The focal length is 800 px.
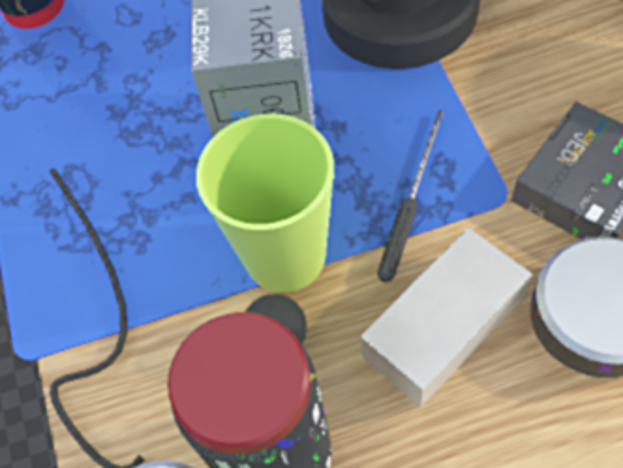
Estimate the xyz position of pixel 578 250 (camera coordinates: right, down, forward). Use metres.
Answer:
(0.168, 0.011, 0.505)

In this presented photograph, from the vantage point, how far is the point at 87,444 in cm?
49.7

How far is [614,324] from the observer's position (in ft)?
1.57

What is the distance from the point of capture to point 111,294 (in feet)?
1.82

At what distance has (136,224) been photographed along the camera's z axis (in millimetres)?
581

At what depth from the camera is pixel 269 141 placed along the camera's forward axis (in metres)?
0.50

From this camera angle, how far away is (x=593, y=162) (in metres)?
0.54

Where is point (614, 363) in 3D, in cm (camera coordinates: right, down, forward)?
(17.9, 7.7, 47.2)

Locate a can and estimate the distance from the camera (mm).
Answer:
(605, 307), 485 mm

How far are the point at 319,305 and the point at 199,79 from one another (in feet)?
0.57

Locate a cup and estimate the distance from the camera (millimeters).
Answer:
[271, 188], 536 millimeters

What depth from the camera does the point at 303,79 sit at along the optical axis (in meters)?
0.46

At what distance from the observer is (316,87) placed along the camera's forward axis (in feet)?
2.07
